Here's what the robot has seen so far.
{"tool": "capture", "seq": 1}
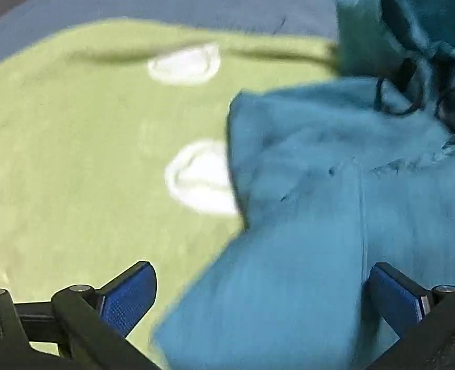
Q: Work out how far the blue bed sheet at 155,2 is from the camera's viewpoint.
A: Roughly 77.2 centimetres.
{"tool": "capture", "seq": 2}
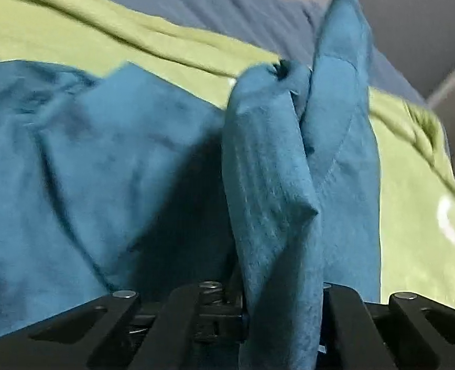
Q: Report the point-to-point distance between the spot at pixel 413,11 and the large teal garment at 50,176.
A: They're about 202.0 centimetres apart.
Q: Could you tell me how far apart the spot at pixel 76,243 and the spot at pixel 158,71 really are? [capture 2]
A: 26.4 centimetres or so.
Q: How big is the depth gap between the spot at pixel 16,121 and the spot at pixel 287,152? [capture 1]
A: 6.7 centimetres, approximately.
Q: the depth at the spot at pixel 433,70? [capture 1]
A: 46.1 centimetres from the camera.
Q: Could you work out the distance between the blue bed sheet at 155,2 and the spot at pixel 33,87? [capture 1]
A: Best guess: 41.4 centimetres.
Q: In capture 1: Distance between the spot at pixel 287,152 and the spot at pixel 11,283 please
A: Somewhere around 26.8 centimetres.
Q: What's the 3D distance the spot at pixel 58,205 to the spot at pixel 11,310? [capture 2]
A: Just about 9.3 centimetres.
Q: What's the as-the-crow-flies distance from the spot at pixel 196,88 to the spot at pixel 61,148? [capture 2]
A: Around 22.7 centimetres, point to point.
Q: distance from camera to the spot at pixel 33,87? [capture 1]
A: It's 46.9 centimetres away.
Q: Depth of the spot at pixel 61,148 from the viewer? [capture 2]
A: Estimated at 30.3 centimetres.
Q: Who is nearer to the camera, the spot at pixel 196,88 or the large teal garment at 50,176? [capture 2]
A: It looks like the large teal garment at 50,176 is nearer.
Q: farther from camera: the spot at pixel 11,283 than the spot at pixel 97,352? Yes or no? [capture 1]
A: yes
